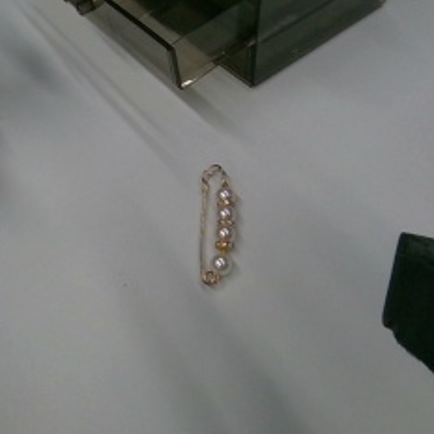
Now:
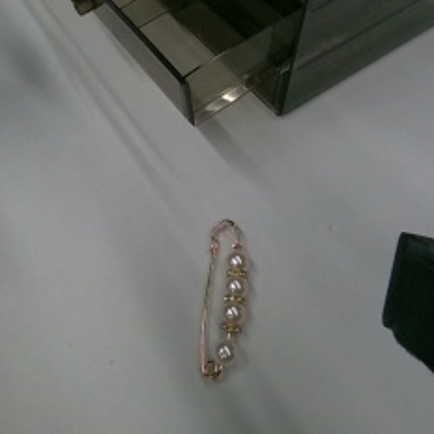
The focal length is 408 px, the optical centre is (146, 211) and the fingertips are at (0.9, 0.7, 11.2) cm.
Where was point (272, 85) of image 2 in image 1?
[242, 58]
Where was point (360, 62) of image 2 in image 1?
[314, 42]
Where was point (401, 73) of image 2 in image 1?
[349, 50]
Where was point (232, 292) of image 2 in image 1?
[223, 218]
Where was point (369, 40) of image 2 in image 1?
[318, 21]
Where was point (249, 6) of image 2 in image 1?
[218, 3]
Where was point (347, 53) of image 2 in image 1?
[301, 32]
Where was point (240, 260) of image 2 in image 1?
[227, 193]
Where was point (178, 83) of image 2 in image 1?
[166, 50]
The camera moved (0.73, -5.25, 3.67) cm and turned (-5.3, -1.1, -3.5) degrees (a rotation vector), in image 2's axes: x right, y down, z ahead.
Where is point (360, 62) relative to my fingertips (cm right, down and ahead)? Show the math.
Same point in image 1: (314, 42)
Lens distortion: small
Corrected for the turn = (314, 42) rotated by (5.3, 1.1, 3.5) degrees = (343, 6)
Shift in y = 6 − 62 = -56 px
Pixels from centre = 6 − 211 = -205 px
Depth = (focal length × move down − pixels from centre × move ahead) ÷ shift = (408 × (-5.25) − (-205) × 3.67) ÷ (-56) = (-2142 − (-752.35)) ÷ (-56) = -1389.65 ÷ (-56) = 24.8 cm
Right of the camera = (x − centre x) × depth ÷ focal length = (360 − 146) × 24.8 ÷ 408 = 13.0 cm
Down from the camera = (y − centre y) × depth ÷ focal length = (62 − 211) × 24.8 ÷ 408 = -9.1 cm
Offset = (right, down, depth) − fingertips = (13.0, -9.1, 24.8) − (0.9, 0.7, 11.2) = (12.1, -9.8, 13.6) cm
Is that point where the fingertips would close? no
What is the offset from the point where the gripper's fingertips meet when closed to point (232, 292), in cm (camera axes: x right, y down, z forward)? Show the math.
Same point in image 1: (223, 218)
Lens distortion: small
Corrected for the turn = (223, 218) rotated by (5.3, 1.1, 3.5) degrees = (232, 185)
Shift in y = 185 − 292 = -107 px
Pixels from centre = 185 − 211 = -26 px
Depth = (focal length × move down − pixels from centre × move ahead) ÷ shift = (408 × (-5.25) − (-26) × 3.67) ÷ (-107) = (-2142 − (-95.42)) ÷ (-107) = -2046.58 ÷ (-107) = 19.1 cm
Right of the camera = (x − centre x) × depth ÷ focal length = (232 − 146) × 19.1 ÷ 408 = 4.0 cm
Down from the camera = (y − centre y) × depth ÷ focal length = (292 − 211) × 19.1 ÷ 408 = 3.8 cm
Offset = (right, down, depth) − fingertips = (4.0, 3.8, 19.1) − (0.9, 0.7, 11.2) = (3.1, 3.1, 7.9) cm
Is that point where the fingertips would close? no
